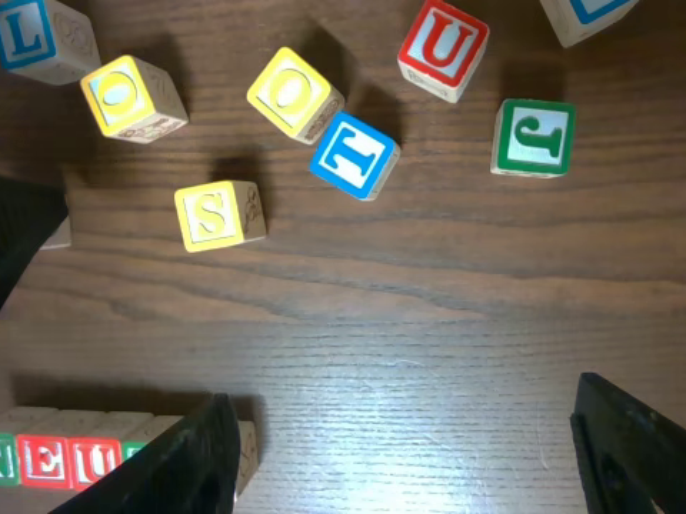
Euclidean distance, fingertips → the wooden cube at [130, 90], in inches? about 8.0 inches
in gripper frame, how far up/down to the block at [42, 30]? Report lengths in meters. up: 0.078 meters
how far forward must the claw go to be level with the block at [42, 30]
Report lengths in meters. about 0.168 meters
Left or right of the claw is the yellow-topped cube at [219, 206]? left
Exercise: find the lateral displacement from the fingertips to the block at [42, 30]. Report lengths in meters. left: 0.166 meters
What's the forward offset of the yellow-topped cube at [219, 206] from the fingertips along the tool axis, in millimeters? about 133 millimeters
